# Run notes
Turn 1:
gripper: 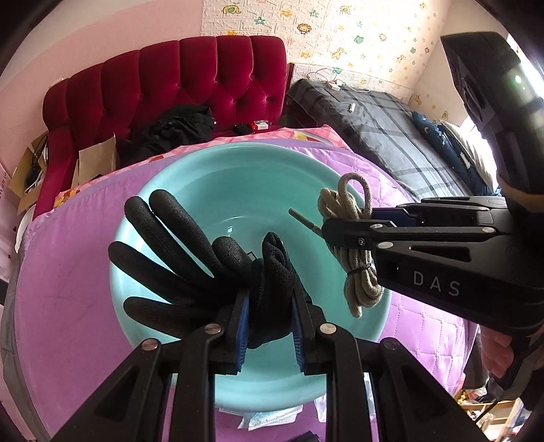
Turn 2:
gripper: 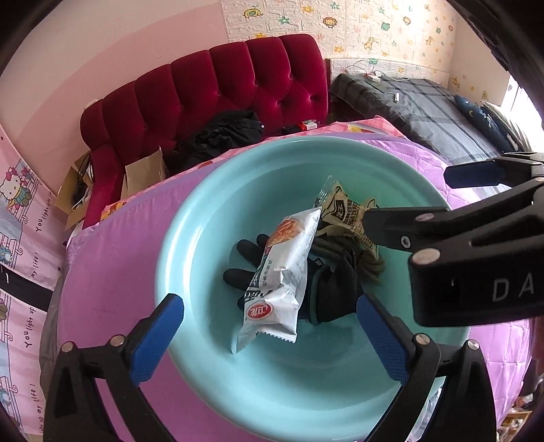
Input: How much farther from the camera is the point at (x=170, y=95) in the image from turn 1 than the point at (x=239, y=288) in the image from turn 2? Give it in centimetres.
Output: 48.1 centimetres
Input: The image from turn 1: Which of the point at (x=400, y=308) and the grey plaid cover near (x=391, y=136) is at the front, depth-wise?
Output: the point at (x=400, y=308)
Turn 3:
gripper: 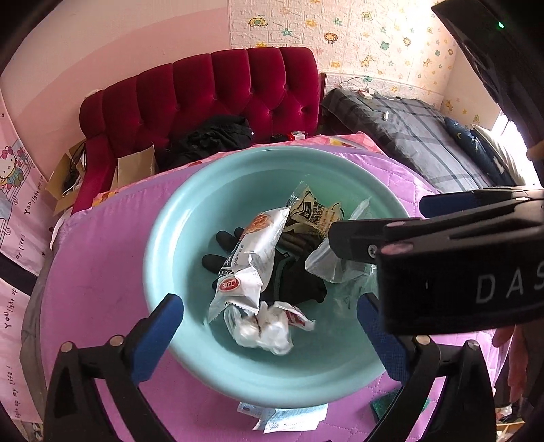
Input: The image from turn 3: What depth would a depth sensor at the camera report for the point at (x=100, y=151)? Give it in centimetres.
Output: 70.1 centimetres
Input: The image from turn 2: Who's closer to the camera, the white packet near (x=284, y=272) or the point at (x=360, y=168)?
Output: the white packet near (x=284, y=272)
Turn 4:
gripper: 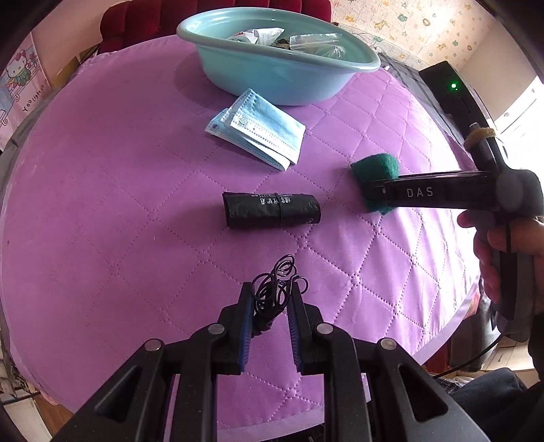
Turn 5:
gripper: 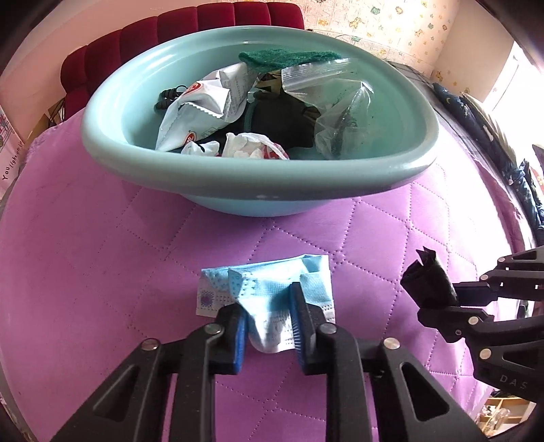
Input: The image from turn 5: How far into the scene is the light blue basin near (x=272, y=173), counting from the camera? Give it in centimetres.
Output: 5.7 centimetres
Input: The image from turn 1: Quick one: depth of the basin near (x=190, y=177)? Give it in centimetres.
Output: 22.4 centimetres
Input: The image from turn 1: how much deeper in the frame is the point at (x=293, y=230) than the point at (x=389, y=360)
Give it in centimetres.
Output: 22.8 centimetres
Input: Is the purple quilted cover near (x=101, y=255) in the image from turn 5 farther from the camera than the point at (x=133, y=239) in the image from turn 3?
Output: no
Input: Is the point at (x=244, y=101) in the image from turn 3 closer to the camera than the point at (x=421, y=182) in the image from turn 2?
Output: no
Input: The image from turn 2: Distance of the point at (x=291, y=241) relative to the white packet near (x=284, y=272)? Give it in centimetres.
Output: 2.7 centimetres
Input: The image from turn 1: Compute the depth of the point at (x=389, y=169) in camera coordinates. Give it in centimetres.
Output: 76.1 centimetres
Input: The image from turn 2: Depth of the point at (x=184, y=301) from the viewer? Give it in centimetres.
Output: 15.1 centimetres
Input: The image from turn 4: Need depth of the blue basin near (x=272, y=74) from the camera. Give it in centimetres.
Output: 16.4 centimetres
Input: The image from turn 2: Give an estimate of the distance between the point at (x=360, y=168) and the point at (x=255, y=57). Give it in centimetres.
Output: 88.9 centimetres
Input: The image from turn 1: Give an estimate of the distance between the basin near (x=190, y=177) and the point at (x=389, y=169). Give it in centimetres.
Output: 84.3 centimetres
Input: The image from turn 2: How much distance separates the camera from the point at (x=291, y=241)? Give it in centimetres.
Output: 17.0 centimetres
